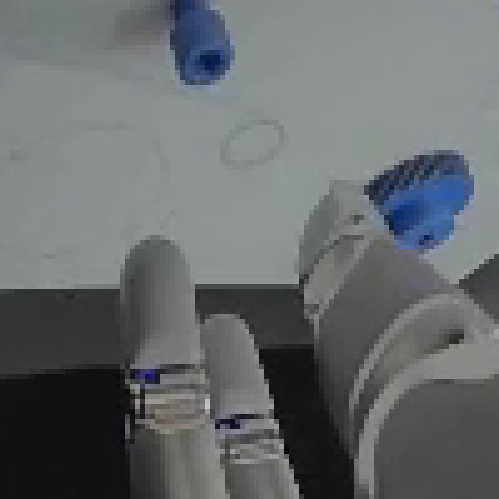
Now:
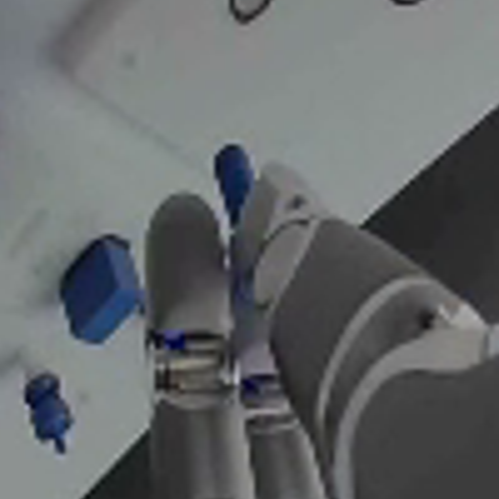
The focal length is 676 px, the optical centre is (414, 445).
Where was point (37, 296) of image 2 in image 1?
out of view
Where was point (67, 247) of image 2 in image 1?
out of view
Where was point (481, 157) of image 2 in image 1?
out of view
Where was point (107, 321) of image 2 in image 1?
out of view
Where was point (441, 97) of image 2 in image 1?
out of view
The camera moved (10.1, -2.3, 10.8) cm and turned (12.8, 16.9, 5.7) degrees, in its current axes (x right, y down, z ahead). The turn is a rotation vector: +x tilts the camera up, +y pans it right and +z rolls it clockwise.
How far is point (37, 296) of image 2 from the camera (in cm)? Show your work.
Same point in image 1: out of view, so can't triangulate
Depth ~ 19.1 cm
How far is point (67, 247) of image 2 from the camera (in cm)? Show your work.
Same point in image 1: out of view, so can't triangulate
Depth ~ 18.3 cm
